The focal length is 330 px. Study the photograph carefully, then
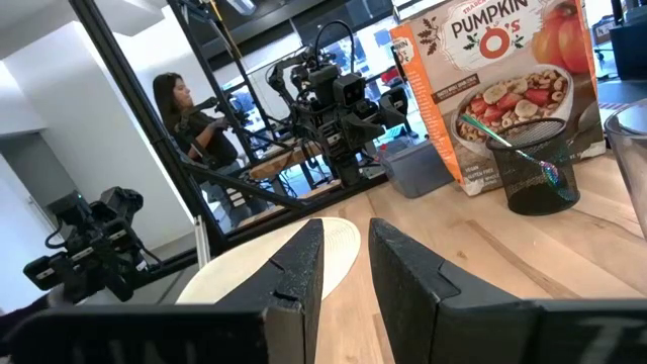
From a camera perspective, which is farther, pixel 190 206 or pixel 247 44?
pixel 247 44

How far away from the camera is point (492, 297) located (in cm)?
6.1

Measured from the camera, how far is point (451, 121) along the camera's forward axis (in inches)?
19.67

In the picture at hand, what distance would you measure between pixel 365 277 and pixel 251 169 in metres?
1.886

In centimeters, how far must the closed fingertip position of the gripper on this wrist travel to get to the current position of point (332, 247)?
47.4

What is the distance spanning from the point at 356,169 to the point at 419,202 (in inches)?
7.99

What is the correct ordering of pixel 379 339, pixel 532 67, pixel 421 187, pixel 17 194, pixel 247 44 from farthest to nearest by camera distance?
pixel 247 44 > pixel 17 194 > pixel 421 187 > pixel 532 67 > pixel 379 339

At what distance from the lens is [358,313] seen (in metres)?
0.386

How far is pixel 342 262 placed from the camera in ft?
1.674

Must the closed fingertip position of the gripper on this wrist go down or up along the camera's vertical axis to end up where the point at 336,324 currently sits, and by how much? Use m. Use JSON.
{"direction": "down", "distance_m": 0.148}

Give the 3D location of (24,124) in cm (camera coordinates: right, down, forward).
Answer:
(-326.9, -62.4, 353.3)

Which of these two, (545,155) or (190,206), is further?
(190,206)

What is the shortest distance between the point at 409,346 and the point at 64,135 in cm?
481.3

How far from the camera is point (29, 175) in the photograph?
3539 mm

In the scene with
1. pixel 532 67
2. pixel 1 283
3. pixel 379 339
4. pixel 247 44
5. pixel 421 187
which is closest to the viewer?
pixel 379 339

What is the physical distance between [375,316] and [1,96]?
472.8 centimetres

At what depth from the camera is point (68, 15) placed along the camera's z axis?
3.416 metres

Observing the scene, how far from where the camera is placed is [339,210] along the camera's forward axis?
718mm

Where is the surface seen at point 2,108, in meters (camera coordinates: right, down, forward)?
(-3.356, -0.765, 3.384)

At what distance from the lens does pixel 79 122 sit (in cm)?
372.3

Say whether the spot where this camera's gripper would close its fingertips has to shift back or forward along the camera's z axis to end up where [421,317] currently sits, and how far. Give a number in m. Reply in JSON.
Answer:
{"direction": "back", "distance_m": 0.040}

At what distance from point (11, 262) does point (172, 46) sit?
271.1cm

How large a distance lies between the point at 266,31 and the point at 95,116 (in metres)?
2.342

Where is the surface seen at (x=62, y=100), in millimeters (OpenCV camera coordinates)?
(-2971, -922, 3666)

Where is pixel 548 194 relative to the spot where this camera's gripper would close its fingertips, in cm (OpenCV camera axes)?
(26.4, -0.3, 29.0)

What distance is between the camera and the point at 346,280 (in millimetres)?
458

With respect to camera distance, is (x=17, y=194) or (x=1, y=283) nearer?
(x=1, y=283)
